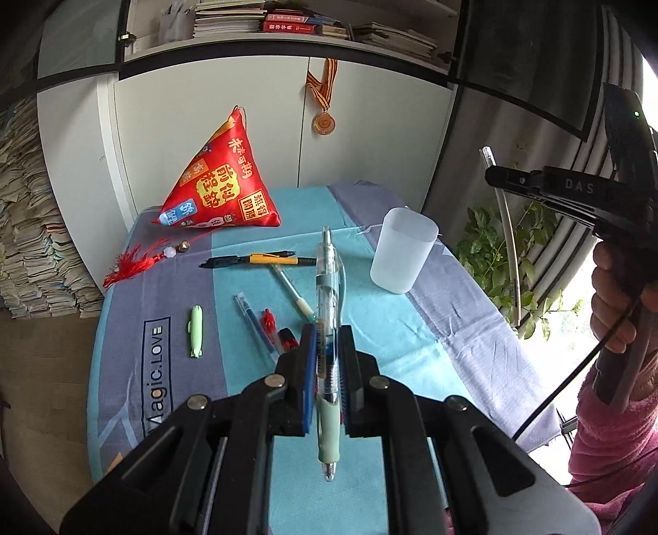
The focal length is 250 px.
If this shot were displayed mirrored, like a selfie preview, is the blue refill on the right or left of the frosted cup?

right

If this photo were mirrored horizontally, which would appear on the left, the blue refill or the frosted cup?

the frosted cup

